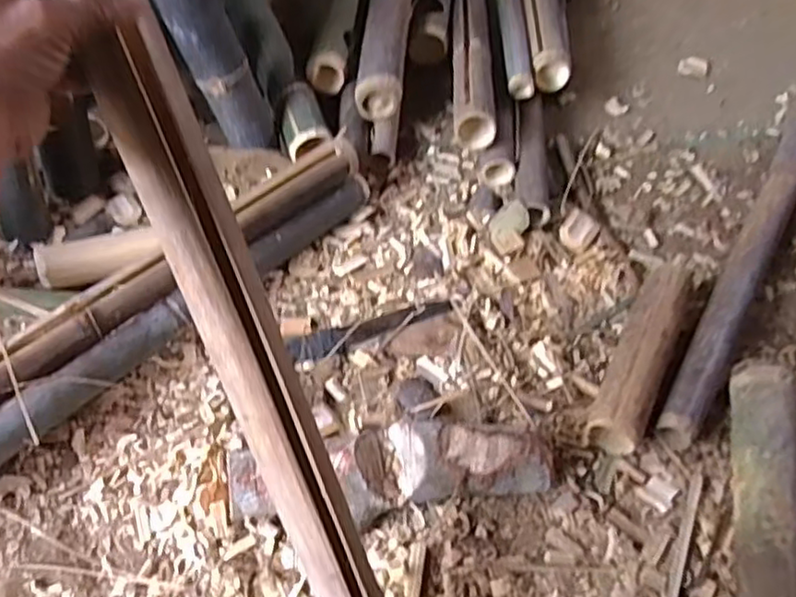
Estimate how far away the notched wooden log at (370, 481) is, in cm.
69.0
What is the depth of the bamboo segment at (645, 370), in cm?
77.6
